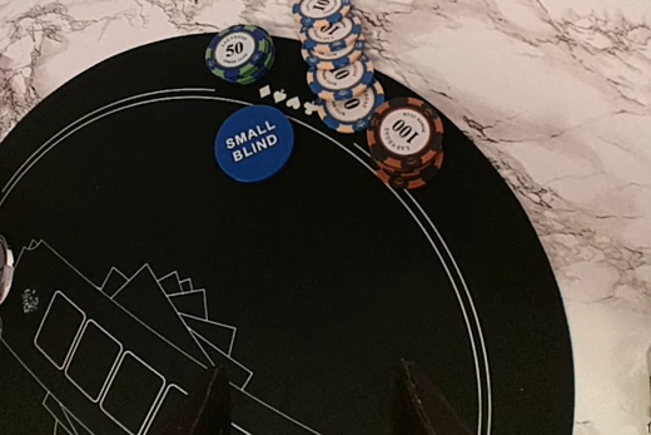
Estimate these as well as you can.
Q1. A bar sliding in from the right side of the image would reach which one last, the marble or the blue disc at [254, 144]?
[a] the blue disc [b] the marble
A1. [a] the blue disc

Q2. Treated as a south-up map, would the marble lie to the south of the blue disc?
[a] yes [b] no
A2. [a] yes

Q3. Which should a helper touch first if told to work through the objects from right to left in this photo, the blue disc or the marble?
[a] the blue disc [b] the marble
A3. [b] the marble

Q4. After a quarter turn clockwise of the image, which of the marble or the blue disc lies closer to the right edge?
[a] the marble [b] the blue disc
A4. [a] the marble

